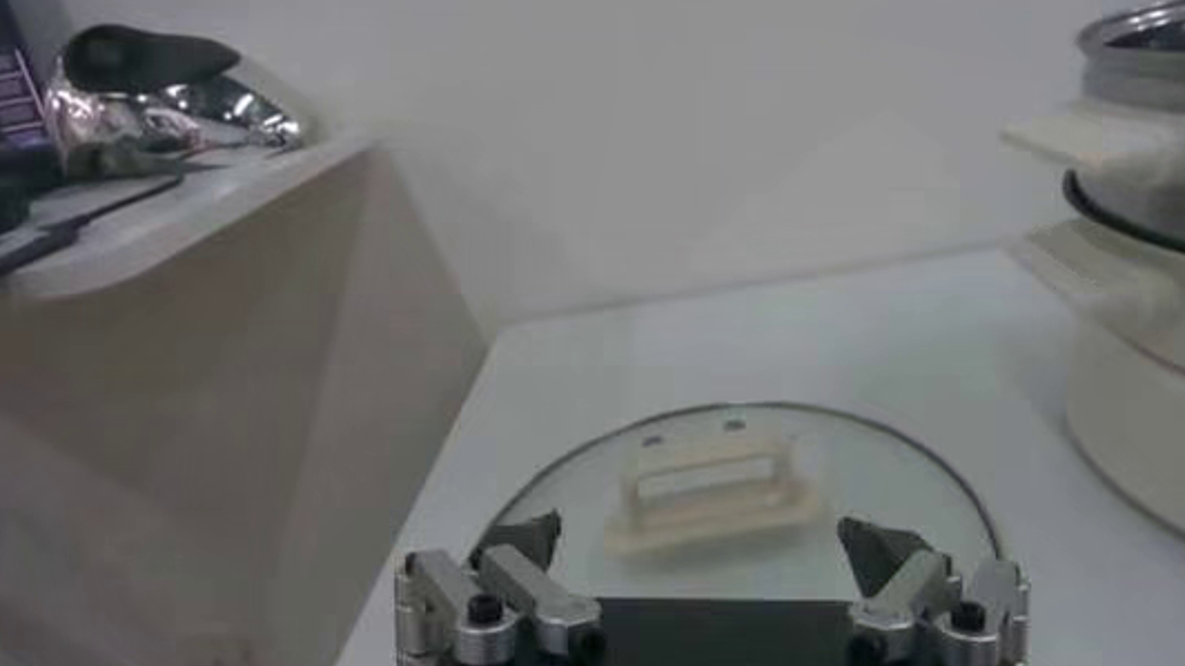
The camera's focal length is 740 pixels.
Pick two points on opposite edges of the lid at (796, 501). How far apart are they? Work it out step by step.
True span ≈ 27.0 cm
Edge pixels: (518, 497), (979, 504)
Span in the image = √((979 - 518)² + (504 - 497)²) = 461 px
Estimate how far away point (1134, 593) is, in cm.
32.6
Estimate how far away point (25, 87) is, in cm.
60.5
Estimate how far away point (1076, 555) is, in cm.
35.0
